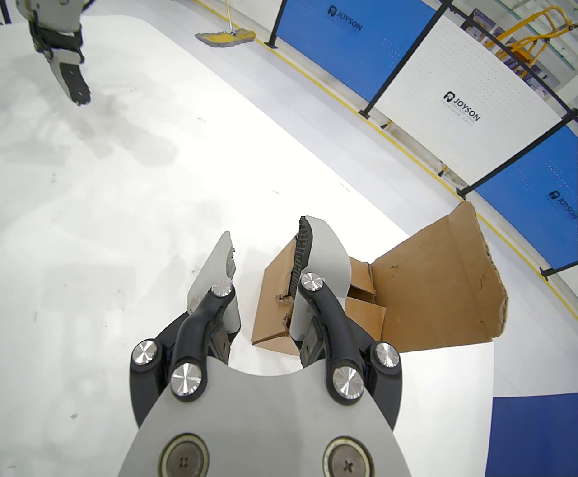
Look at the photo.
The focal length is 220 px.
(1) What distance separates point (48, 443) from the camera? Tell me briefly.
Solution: Approximately 0.13 m.
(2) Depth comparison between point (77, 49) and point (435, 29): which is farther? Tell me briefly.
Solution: It would be point (435, 29).
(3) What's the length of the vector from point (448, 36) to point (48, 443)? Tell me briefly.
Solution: Straight line: 2.97 m.
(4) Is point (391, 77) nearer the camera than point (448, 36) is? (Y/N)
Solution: N.
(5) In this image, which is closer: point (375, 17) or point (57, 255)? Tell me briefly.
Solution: Point (57, 255), I think.
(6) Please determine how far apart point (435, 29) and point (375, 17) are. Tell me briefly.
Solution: That's roughly 0.56 m.
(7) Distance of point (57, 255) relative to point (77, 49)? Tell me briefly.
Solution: About 0.21 m, straight-line.
